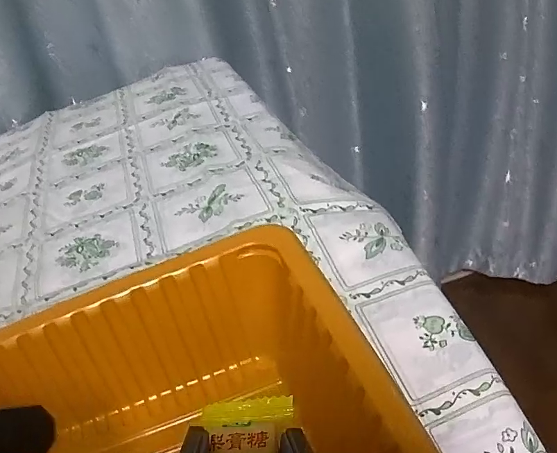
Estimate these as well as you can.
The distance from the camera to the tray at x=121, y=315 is 25 cm.
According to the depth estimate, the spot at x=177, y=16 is 66 cm from the camera.
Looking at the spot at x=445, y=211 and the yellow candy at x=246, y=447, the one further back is the spot at x=445, y=211.
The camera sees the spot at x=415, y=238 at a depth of 98 cm.
